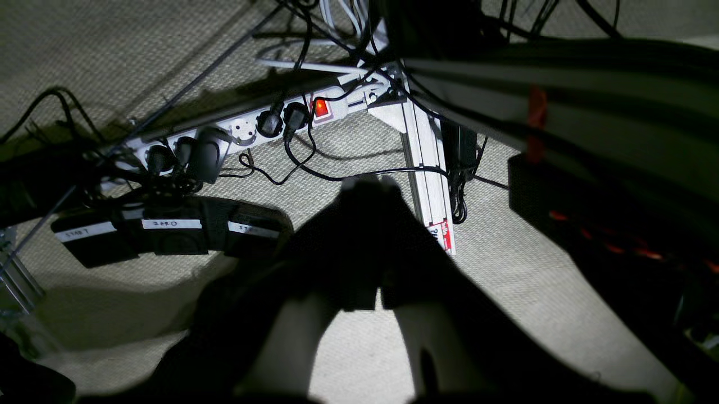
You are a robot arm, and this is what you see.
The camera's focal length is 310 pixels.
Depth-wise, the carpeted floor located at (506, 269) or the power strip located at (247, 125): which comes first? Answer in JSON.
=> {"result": "power strip"}
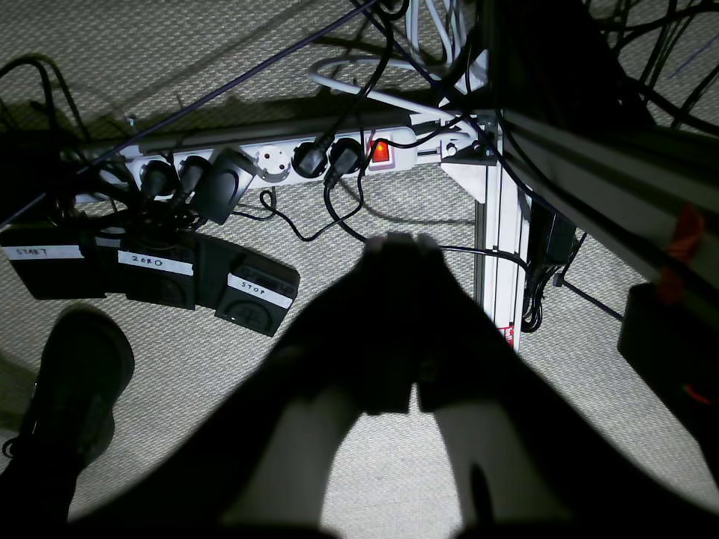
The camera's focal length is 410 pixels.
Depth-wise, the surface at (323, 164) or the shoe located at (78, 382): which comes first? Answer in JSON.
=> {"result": "surface at (323, 164)"}
